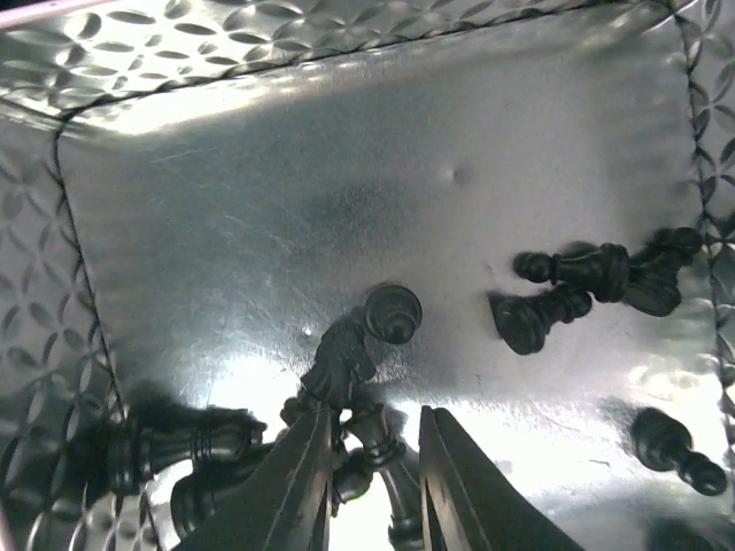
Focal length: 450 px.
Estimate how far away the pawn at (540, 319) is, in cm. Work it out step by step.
True size ≈ 2.4 cm
Endpoints: (497, 329), (591, 309)
Size in pixels = √((591 − 497)² + (329 − 309)²) = 96 px
Distance from the camera = focal length × true size ÷ size in pixels = 450 × 2.4 ÷ 96 = 11.2 cm
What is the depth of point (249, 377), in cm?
12.7
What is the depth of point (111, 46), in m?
0.089
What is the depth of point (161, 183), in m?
0.121
